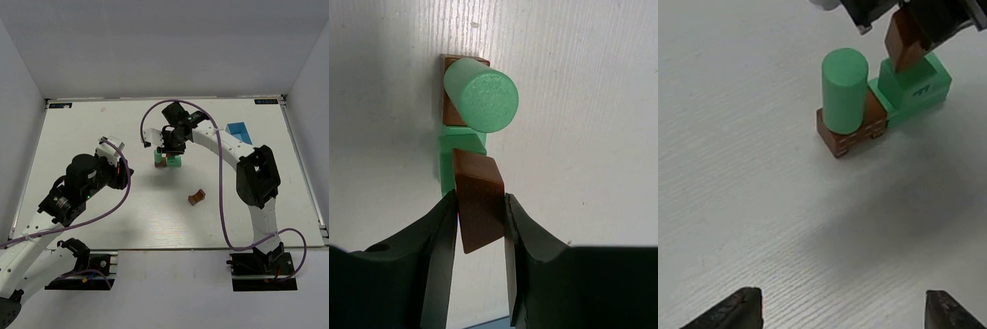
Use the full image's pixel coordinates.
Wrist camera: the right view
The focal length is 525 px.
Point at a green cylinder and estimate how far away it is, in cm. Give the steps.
Location: (845, 83)
Edge pixels: (822, 91), (866, 91)
Span in pixels = 866 - 822 = 44 px
True span ≈ 2.8 cm
Depth = focal length * true span / span in pixels = 525 * 2.8 / 44 = 33.4 cm
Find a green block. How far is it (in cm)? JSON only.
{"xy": [917, 92], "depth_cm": 37.3}
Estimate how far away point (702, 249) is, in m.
0.377
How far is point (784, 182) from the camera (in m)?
0.396
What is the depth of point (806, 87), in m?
0.423
